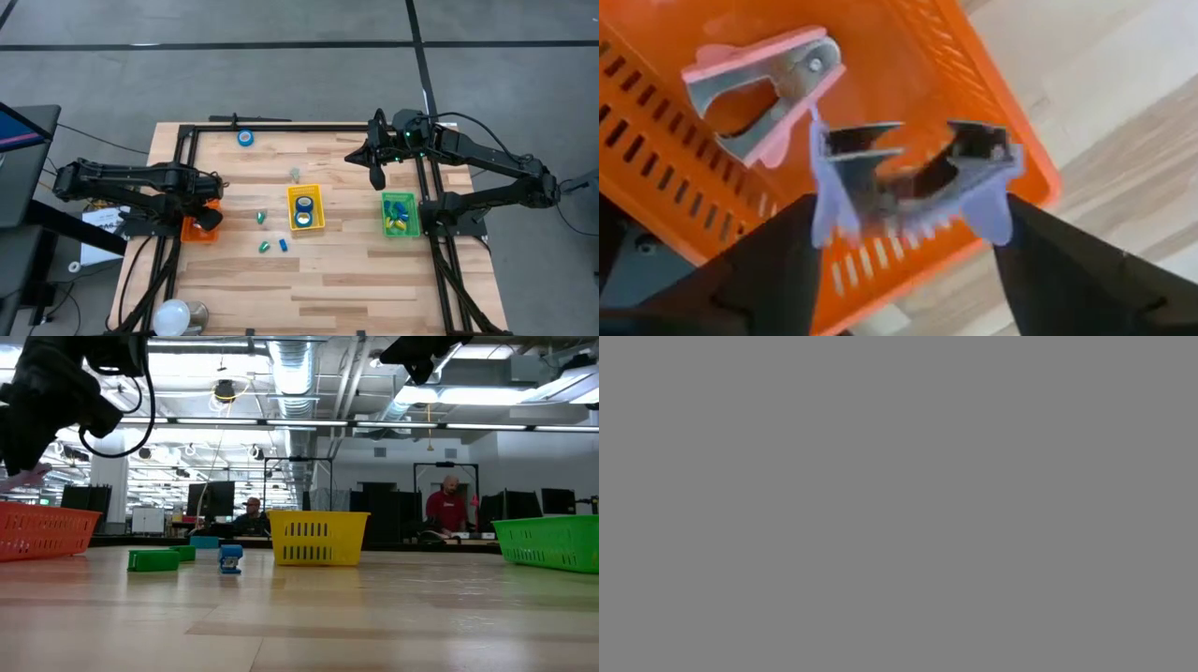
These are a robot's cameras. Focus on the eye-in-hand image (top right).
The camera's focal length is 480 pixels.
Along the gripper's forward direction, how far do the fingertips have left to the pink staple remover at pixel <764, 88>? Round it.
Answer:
8 cm
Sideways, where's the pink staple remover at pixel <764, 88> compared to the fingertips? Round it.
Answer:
5 cm to the left
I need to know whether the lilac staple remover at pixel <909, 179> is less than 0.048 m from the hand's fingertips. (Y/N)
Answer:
Y
